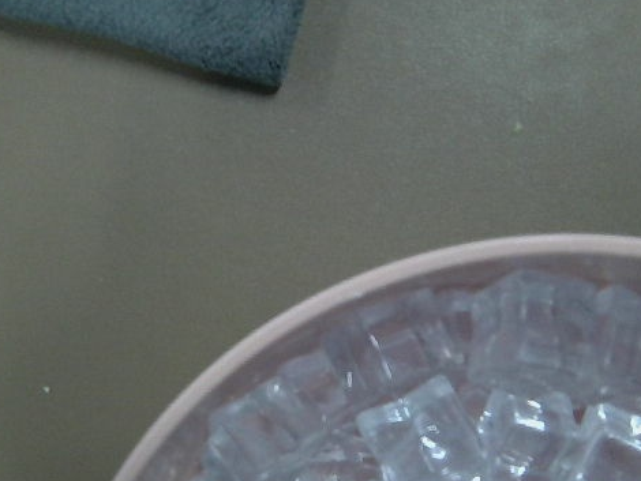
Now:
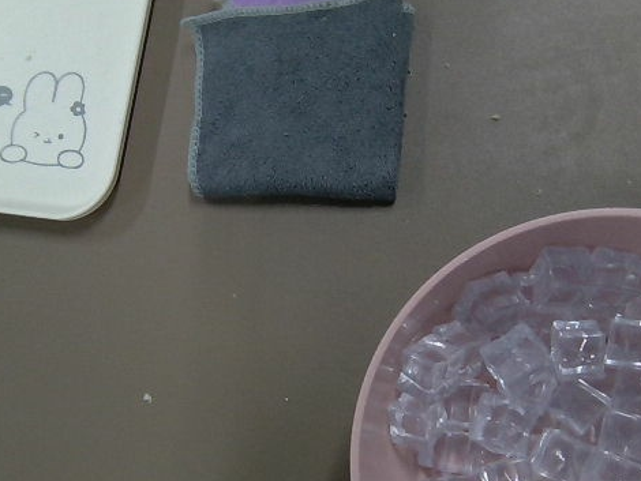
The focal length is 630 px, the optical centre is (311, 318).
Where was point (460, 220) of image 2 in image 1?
[380, 146]
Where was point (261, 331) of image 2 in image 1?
[16, 269]
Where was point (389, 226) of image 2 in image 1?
[261, 132]
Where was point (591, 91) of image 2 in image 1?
out of view
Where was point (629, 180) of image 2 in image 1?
out of view
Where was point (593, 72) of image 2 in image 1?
out of view
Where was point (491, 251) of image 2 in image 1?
[418, 270]
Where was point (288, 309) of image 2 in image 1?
[67, 241]
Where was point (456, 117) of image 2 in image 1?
out of view
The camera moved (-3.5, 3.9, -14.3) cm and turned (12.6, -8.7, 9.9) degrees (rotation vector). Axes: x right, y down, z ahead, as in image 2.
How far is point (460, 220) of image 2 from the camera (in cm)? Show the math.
Same point in image 1: (380, 146)
Lens distortion: small
Corrected for the turn = (380, 146) rotated by (-12.6, 8.7, -9.9) degrees = (456, 268)
Shift in y = 268 - 220 = 48 px
Pixels from centre = 268 - 318 = -50 px
Depth = (focal length × move down - pixels from centre × move ahead) / shift = (630 × 3.9 - (-50) × (-14.3)) / 48 = (2457 - 715) / 48 = 1742 / 48 = 36.3 cm
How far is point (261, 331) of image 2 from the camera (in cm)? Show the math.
Same point in image 1: (16, 269)
Lens distortion: small
Corrected for the turn = (16, 269) rotated by (-12.6, 8.7, -9.9) degrees = (130, 448)
Shift in x = 130 - 261 = -131 px
Pixels from centre = 130 - 311 = -181 px
Depth = (focal length × move right - pixels from centre × move ahead) / shift = (630 × (-3.5) - (-181) × (-14.3)) / (-131) = (-2205 - 2588.3) / (-131) = -4793.3 / (-131) = 36.6 cm
